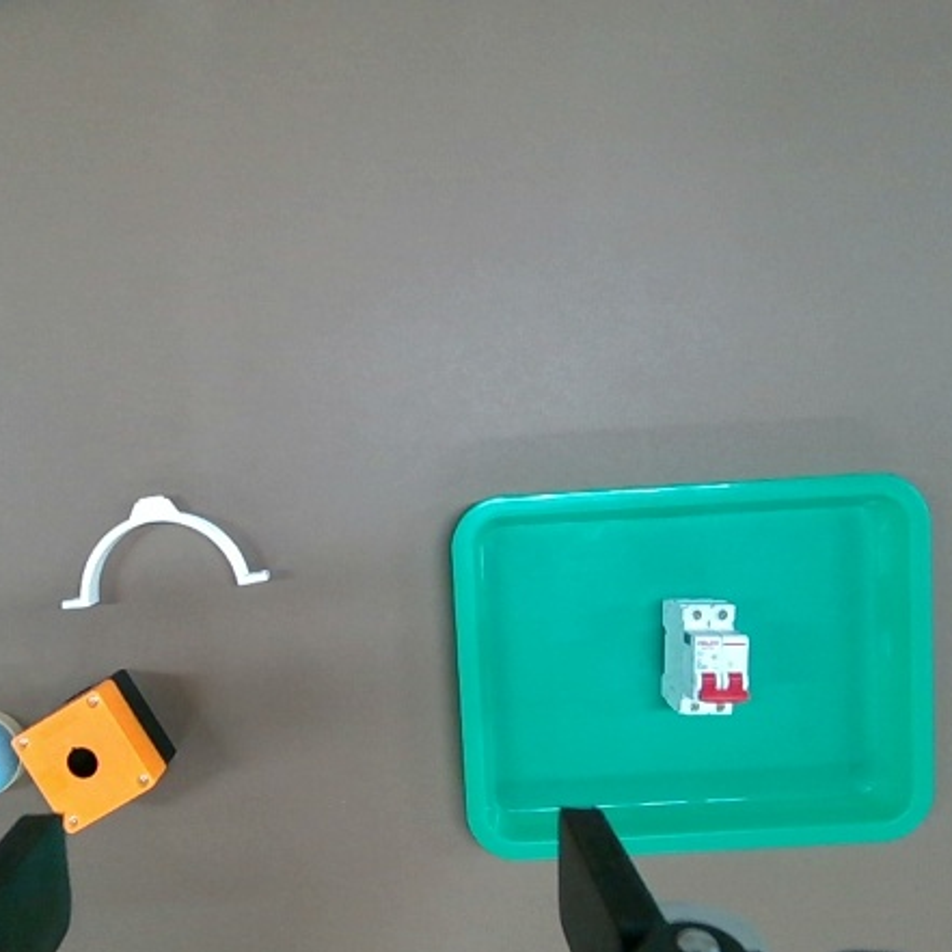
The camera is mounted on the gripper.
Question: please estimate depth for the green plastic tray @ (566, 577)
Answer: 612 mm

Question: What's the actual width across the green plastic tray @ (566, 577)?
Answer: 334 mm

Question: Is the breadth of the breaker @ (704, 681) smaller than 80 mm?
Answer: Yes

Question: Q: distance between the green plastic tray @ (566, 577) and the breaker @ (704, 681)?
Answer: 119 mm

